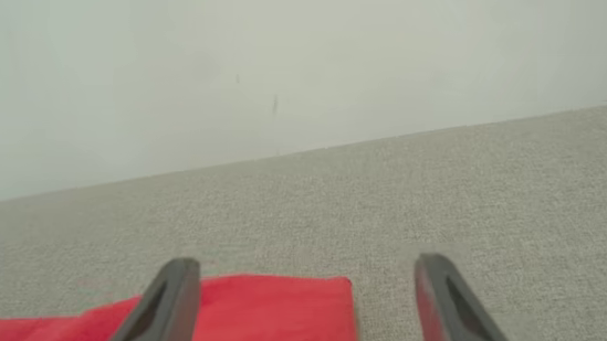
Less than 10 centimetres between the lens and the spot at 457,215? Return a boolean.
False
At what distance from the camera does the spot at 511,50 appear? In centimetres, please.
55.9
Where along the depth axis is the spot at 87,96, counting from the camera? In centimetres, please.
64.0
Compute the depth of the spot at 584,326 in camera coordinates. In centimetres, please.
20.6
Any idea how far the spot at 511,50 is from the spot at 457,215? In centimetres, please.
32.4
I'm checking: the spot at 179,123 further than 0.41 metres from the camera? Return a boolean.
True
